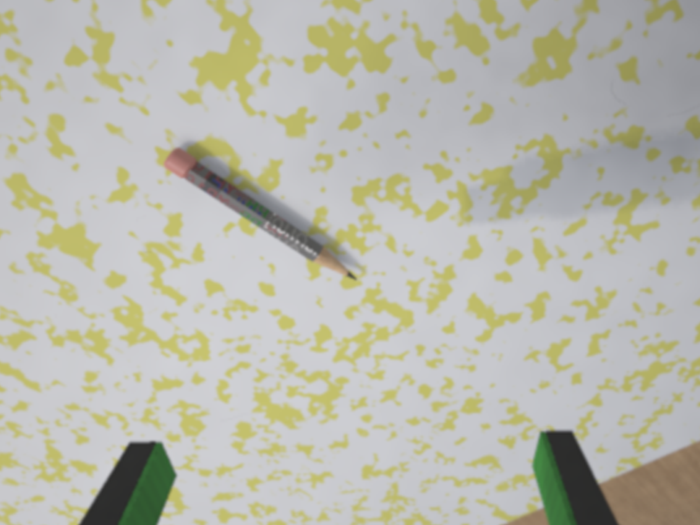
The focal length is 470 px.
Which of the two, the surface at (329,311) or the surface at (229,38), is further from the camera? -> the surface at (329,311)
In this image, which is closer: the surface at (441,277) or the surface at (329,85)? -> the surface at (329,85)
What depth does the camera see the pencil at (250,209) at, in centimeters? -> about 18.5 cm
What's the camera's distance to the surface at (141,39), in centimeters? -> about 16.1 cm
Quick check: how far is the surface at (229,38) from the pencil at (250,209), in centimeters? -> about 6.1 cm
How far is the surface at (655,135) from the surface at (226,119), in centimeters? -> about 16.1 cm
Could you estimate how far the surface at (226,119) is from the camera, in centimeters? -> about 17.4 cm
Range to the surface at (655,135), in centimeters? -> about 16.4 cm
